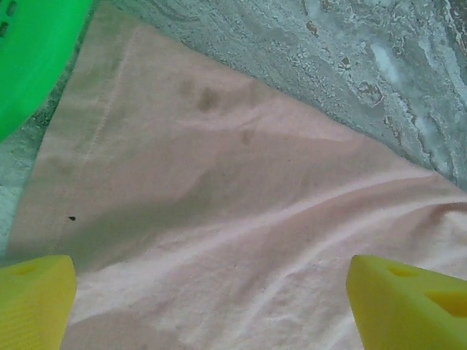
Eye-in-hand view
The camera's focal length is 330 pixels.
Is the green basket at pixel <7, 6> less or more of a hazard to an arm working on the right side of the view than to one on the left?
Less
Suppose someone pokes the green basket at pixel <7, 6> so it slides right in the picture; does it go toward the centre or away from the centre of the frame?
Toward the centre
